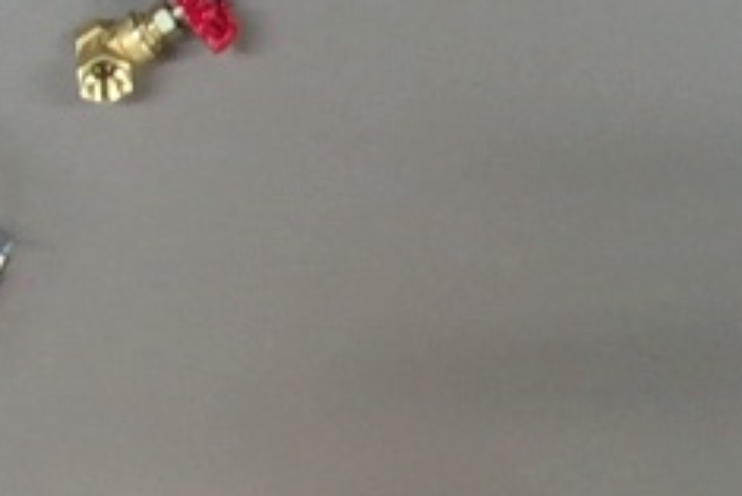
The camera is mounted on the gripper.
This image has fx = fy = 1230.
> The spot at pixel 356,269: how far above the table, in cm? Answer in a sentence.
Its height is 0.0 cm.
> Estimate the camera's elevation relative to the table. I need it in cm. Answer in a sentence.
The camera is at 59.5 cm.
